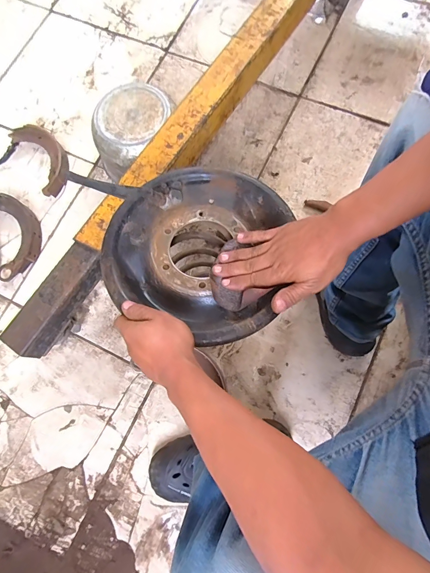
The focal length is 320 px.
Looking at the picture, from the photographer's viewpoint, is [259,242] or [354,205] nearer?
[354,205]

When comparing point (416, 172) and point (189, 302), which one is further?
point (189, 302)

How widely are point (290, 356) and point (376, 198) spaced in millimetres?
441

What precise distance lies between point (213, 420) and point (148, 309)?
0.16 metres

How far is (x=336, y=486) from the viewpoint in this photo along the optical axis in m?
0.23

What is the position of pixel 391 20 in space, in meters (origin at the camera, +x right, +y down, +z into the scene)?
(0.480, -0.723, 0.911)

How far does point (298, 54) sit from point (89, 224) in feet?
2.48

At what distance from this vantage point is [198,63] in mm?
921

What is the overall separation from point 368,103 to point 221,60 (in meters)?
0.41

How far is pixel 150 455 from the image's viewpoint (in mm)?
664

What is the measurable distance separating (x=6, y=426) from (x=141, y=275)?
53.9 centimetres

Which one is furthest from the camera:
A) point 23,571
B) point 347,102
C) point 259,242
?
point 347,102

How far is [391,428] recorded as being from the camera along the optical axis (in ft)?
1.07

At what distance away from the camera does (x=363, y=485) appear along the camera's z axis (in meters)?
0.29

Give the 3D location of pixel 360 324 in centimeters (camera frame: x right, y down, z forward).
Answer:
(26.4, 7.0, 58.2)

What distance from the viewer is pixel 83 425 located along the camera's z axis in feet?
2.25

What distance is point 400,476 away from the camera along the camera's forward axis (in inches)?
11.38

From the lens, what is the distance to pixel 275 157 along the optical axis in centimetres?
83.9

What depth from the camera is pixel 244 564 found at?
0.748 ft

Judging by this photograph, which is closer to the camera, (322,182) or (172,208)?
(172,208)

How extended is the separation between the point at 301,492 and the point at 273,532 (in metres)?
0.03

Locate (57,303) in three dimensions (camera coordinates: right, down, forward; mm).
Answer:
(-288, 31, 594)

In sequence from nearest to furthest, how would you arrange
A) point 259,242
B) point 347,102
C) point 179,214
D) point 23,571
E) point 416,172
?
1. point 416,172
2. point 259,242
3. point 179,214
4. point 23,571
5. point 347,102
